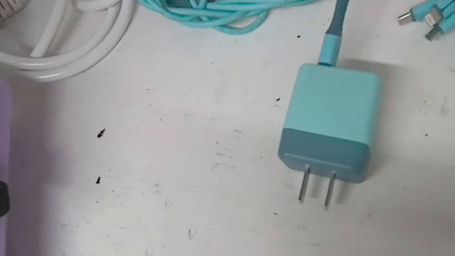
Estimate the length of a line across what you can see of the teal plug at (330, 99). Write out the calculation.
Physical size ≈ 4.1 cm
Edge pixels: (292, 91), (377, 110)
Size in the image = √((377 - 292)² + (110 - 91)²) = 87 px
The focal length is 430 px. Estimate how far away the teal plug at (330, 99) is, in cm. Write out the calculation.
Depth = focal length · physical size / size in the image = 430 · 4.1 / 87 = 20.3 cm
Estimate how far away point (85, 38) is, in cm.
28.4
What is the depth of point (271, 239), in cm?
21.3
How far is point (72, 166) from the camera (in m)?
0.250
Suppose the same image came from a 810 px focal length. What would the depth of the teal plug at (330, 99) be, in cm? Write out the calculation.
Depth = focal length · physical size / size in the image = 810 · 4.1 / 87 = 38.2 cm
